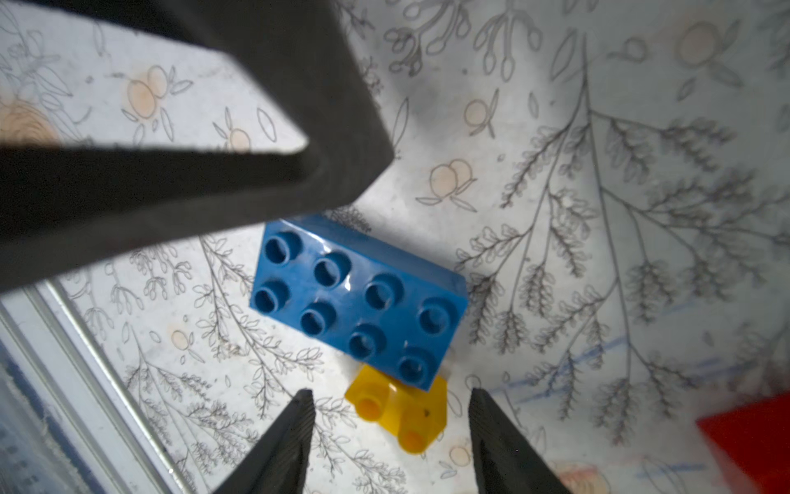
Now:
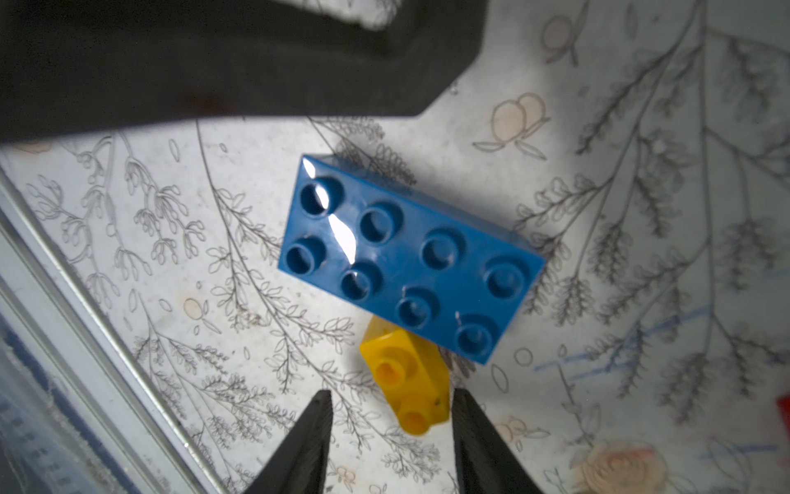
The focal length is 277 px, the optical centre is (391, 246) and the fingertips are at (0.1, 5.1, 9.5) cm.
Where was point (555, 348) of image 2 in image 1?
[500, 375]
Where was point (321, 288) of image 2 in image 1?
[285, 324]
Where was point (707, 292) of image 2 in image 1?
[622, 324]
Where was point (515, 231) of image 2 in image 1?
[456, 271]
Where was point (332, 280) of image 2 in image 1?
[294, 317]
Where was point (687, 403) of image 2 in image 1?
[619, 424]
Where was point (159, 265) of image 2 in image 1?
[150, 301]
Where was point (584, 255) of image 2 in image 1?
[516, 292]
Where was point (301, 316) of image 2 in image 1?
[276, 346]
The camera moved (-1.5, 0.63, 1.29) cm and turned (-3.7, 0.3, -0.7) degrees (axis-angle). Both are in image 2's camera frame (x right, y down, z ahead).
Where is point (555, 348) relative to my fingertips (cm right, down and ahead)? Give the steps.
In image 1: (500, 375)
Lens distortion: small
Corrected for the turn = (500, 375) rotated by (3.7, -0.3, 0.7) degrees = (494, 355)
Disparity in x = 494 − 555 = -61 px
Pixels from centre = 494 − 391 = 103 px
Depth = (focal length × move right − pixels from centre × move ahead) / disparity = (277 × (-1.5) − 103 × 1.29) / (-61) = (-415.5 − 132.87) / (-61) = -548.37 / (-61) = 9.0 cm
Right of the camera ≈ 5.4 cm
Down from the camera ≈ 3.1 cm
Offset = (right, down, depth) − fingertips = (5.4, 3.1, 9.0) − (0.1, 5.1, 9.5) = (5.3, -2.0, -0.5) cm
Between the fingers? no
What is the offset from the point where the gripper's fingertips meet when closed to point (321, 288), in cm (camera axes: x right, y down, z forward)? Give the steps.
In image 1: (285, 324)
Lens distortion: small
Corrected for the turn = (285, 324) rotated by (3.7, -0.3, 0.7) degrees = (284, 304)
Disparity in x = 284 − 321 = -37 px
Pixels from centre = 284 − 391 = -107 px
Depth = (focal length × move right − pixels from centre × move ahead) / disparity = (277 × (-1.5) − (-107) × 1.29) / (-37) = (-415.5 − (-138.03)) / (-37) = -277.47 / (-37) = 7.5 cm
Right of the camera = (x − centre x) × depth / focal length = (321 − 391) × 7.5 / 277 = -1.9 cm
Down from the camera = (y − centre y) × depth / focal length = (288 − 246) × 7.5 / 277 = 1.1 cm
Offset = (right, down, depth) − fingertips = (-1.9, 1.1, 7.5) − (0.1, 5.1, 9.5) = (-2.0, -4.0, -2.0) cm
Between the fingers? no
